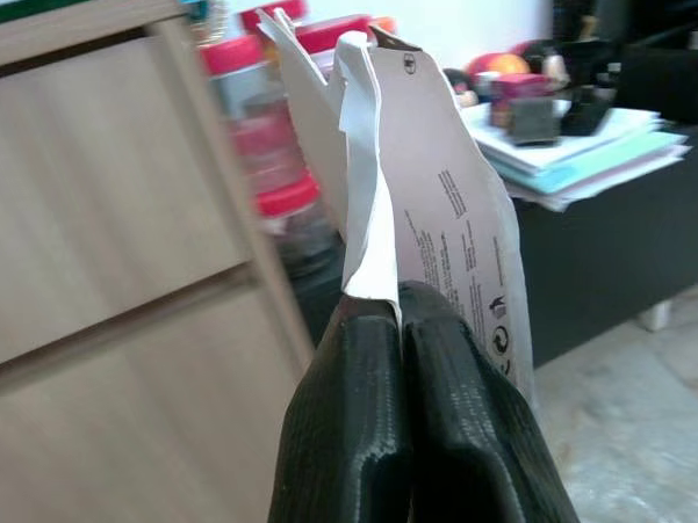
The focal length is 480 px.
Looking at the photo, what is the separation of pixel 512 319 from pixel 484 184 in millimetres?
34

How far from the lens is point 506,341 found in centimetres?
11.0

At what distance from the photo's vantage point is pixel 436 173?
12.5 cm

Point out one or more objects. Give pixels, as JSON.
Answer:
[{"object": "white paper wrapper", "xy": [430, 197]}]

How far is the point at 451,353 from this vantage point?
65mm

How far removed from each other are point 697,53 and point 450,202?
94.7 cm

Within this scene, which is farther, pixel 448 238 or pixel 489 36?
pixel 489 36

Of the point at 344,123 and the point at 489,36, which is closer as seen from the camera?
the point at 344,123

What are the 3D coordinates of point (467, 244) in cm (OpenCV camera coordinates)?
(3.1, -0.4, 12.1)

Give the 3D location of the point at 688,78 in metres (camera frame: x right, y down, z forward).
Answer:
(0.590, -0.319, 0.806)

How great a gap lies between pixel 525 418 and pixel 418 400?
0.047 feet

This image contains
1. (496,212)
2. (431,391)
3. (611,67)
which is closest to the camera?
(431,391)

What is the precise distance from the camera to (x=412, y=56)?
0.396 ft

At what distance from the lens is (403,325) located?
74mm

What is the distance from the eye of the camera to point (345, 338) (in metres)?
0.07

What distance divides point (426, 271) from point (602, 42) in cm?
94.0

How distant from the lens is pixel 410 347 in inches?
2.73

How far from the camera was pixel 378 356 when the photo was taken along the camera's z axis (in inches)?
2.53
